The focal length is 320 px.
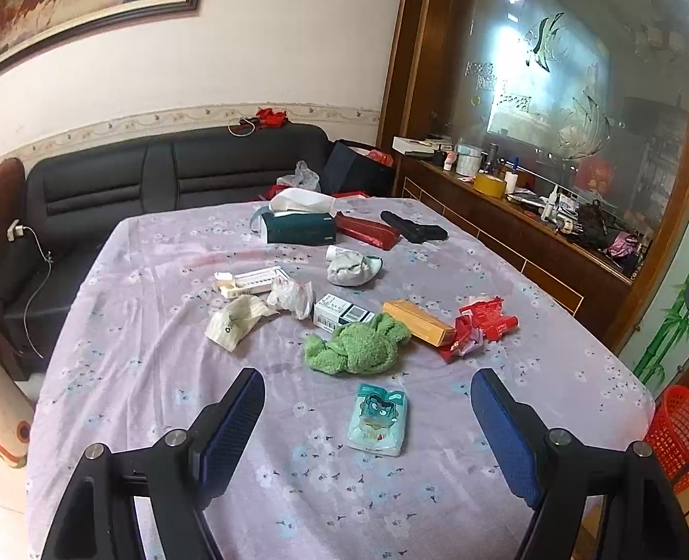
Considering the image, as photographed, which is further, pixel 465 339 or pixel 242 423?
pixel 465 339

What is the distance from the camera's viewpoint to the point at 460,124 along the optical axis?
1198 millimetres

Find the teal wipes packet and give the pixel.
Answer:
(378, 418)

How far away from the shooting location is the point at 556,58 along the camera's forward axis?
67.1 cm

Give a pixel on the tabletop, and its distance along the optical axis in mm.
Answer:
(166, 357), 347 mm

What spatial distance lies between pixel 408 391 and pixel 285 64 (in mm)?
1791

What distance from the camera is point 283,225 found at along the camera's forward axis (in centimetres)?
59.8

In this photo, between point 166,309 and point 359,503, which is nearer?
point 359,503

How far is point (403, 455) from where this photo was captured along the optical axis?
0.279m

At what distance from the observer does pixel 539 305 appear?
0.539m

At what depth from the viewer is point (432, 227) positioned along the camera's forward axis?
2.440 feet

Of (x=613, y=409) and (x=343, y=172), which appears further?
(x=343, y=172)

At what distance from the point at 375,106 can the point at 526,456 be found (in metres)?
2.066

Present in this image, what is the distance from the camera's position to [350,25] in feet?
4.628

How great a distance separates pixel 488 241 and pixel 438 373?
2.222 ft

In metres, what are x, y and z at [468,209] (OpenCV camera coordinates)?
(0.413, -0.239, 0.983)

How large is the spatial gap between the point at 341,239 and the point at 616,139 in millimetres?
835

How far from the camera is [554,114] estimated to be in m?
0.756

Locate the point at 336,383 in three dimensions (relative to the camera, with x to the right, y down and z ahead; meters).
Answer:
(-0.011, 0.121, 0.355)
